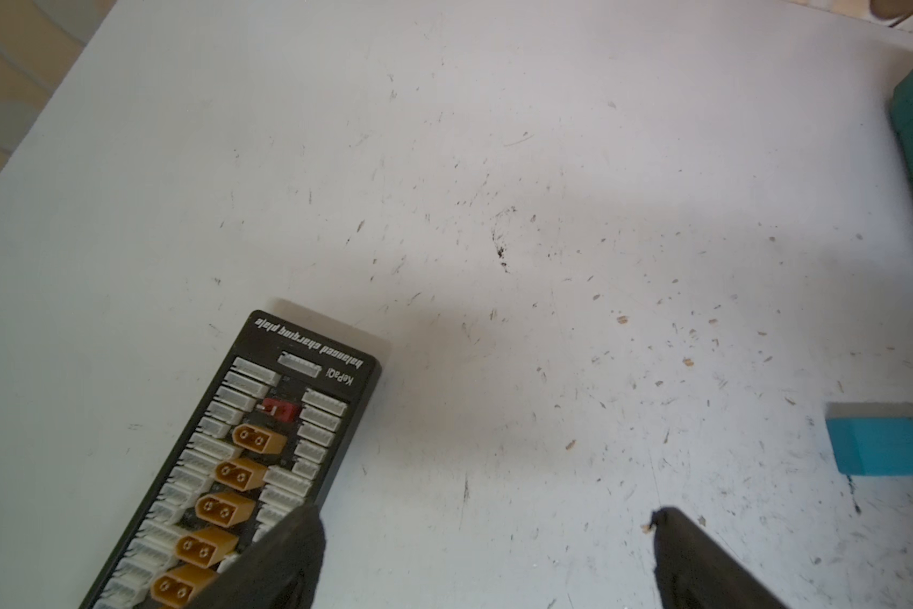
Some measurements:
Q: Is the teal-blue block near x=877, y=445 positioned to the left or right of the gripper in this frame?
A: Right
Q: Tool tip moves 200 mm along its heading. Still short of the teal-blue block near x=877, y=445 afterwards? Yes or no?
A: No
